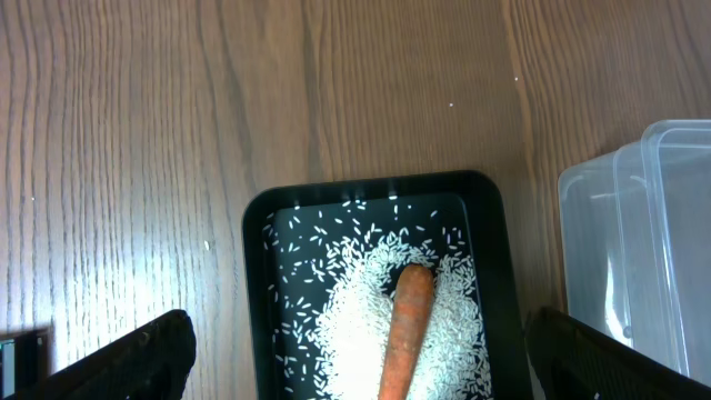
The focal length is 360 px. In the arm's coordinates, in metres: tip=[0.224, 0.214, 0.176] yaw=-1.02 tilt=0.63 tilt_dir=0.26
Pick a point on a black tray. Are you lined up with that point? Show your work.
Black tray: at (254, 256)
Where the gripper would land if lowered vertically: (306, 279)
Offset right in the picture ≈ -0.038 m
Offset up in the picture ≈ 0.017 m
Picture right, in the arm's axes = (cos(yaw), sin(yaw)) = (cos(-1.02), sin(-1.02)) = (0.523, -0.852)
Picture up, in the arm's axes = (-sin(yaw), cos(yaw)) = (0.852, 0.523)
Move = offset right * picture right + offset up * picture up = -0.038 * (0.523, -0.852) + 0.017 * (0.852, 0.523) = (-0.005, 0.041) m
Target = tip + move = (0.224, 0.214) + (-0.005, 0.041) = (0.219, 0.255) m
Length of the move = sqrt((-0.005)^2 + 0.041^2) = 0.041 m
Lined up (within 0.02 m)? 0.041 >= 0.02, so no
